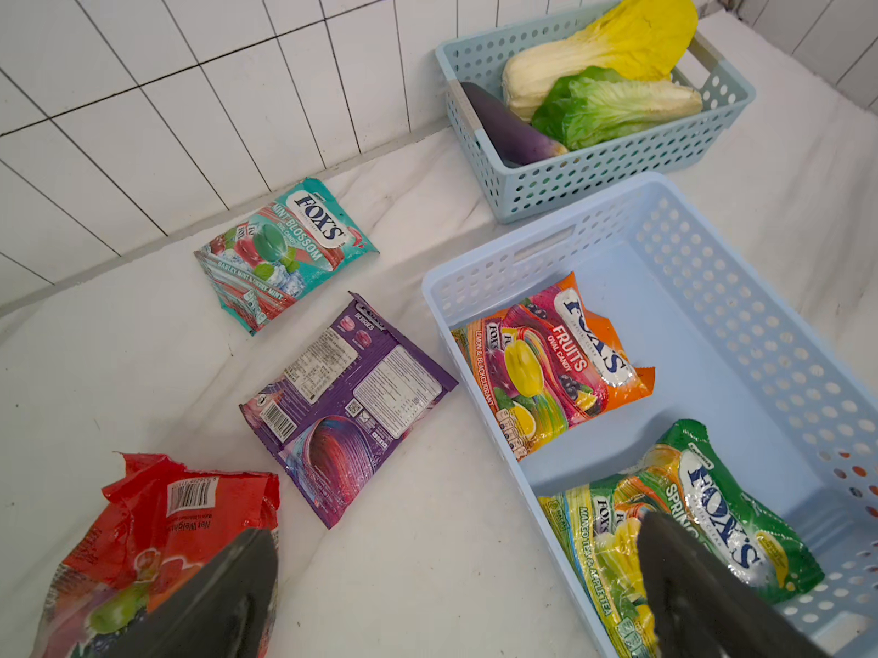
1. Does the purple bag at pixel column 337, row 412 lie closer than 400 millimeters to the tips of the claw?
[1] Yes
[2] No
[1]
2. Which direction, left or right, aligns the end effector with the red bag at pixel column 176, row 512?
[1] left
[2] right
[1]
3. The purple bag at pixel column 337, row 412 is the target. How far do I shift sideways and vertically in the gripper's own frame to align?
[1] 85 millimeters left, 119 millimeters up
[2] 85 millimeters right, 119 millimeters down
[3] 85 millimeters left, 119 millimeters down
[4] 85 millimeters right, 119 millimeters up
[3]
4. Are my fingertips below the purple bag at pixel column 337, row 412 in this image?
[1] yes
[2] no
[1]
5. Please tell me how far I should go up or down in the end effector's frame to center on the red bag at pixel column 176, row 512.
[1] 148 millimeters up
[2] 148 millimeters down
[2]
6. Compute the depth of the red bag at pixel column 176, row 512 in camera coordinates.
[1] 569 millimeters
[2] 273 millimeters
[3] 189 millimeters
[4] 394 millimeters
[2]
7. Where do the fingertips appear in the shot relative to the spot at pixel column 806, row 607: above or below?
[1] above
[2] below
[1]
